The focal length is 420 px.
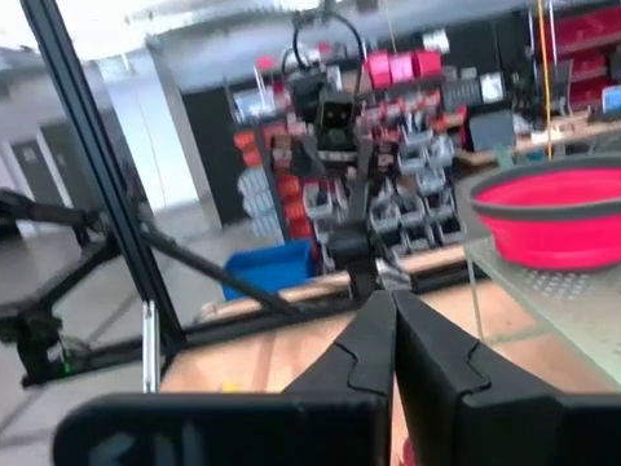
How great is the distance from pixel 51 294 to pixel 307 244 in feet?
6.062

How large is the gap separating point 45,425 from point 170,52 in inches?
134.64

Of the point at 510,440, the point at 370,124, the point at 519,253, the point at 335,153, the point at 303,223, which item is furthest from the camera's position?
the point at 303,223

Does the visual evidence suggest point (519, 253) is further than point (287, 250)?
No

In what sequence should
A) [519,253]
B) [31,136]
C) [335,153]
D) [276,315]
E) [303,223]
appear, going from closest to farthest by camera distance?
[519,253] → [335,153] → [276,315] → [303,223] → [31,136]

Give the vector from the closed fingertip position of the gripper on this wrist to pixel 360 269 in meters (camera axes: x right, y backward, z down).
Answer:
(0.071, -0.636, 0.047)

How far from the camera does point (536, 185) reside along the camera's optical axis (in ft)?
1.631

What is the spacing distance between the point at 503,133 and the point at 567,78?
1.931 m

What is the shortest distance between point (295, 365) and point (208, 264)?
0.776ft

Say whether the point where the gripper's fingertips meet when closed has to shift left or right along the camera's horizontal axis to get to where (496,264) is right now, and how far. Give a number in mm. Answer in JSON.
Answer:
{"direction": "right", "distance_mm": 184}

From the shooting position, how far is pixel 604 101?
225.1 cm

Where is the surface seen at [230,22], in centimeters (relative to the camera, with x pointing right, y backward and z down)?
(-77.2, -417.4, -206.9)

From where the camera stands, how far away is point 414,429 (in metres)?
0.079

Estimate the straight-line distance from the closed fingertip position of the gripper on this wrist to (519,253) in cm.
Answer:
35.0

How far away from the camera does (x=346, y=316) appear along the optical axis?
2.464 feet

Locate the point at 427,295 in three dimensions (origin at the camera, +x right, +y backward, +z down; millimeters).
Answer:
(213, -739, 114)

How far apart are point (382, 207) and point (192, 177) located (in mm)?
2747

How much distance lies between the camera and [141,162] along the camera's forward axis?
178.88 inches

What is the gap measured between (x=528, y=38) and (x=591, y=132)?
2.109 metres

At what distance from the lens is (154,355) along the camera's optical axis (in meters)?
0.714

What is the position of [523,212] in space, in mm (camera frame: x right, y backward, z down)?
(193, -360, -18)

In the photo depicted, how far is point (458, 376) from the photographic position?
2.36 inches

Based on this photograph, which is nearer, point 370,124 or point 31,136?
point 370,124

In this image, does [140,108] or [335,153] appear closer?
[335,153]

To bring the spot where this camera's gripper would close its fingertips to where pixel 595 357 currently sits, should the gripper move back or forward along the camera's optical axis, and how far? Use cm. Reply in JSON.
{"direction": "forward", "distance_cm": 16.5}

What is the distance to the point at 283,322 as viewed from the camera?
77.2cm

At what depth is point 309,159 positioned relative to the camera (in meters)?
0.574
